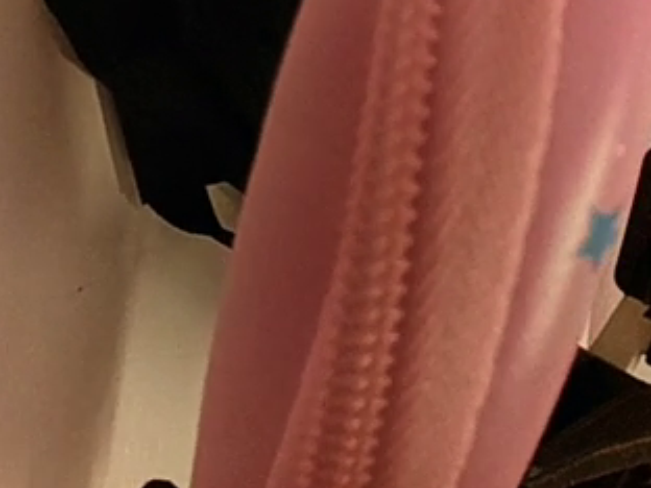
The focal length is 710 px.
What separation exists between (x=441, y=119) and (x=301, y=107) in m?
0.013

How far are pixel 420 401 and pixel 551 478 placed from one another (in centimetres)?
11.6

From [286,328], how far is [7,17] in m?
0.173

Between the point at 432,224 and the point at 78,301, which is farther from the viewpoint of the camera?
the point at 78,301

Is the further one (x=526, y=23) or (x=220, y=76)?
(x=220, y=76)

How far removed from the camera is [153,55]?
0.673 feet

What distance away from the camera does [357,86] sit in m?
0.059

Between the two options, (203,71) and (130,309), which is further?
(130,309)

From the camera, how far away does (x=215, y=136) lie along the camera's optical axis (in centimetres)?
21.9

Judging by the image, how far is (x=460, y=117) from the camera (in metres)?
0.057

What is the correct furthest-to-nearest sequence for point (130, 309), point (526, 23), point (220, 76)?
point (130, 309) > point (220, 76) > point (526, 23)

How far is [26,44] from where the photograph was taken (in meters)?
0.197

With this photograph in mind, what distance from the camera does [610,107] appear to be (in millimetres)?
60

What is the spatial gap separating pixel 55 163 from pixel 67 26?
1.70 inches

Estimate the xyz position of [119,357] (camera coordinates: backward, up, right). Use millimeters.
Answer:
(-240, -41, -71)

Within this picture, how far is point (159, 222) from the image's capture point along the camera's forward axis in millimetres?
251

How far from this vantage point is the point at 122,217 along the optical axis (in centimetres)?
23.7

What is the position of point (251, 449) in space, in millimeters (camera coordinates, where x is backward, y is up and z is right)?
(-66, -20, -7)

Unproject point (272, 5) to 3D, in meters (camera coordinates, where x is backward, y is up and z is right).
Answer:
(-0.185, 0.065, -0.015)

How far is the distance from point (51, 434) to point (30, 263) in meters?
0.057

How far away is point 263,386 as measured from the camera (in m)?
0.065

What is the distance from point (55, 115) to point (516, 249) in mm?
186

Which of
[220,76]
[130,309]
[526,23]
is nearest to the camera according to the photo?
[526,23]
